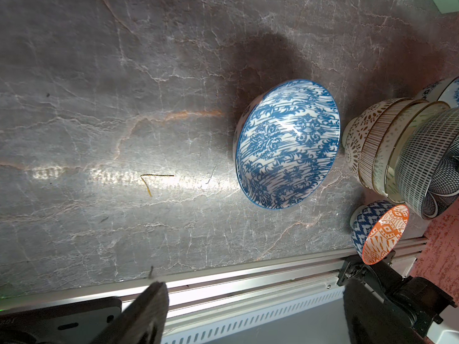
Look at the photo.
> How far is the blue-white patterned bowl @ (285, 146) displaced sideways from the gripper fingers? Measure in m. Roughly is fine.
0.04 m right.
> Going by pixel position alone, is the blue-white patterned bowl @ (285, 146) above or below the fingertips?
Above.
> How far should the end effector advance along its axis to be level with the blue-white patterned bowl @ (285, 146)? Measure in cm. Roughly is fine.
17 cm.
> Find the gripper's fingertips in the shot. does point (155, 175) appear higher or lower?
Higher.
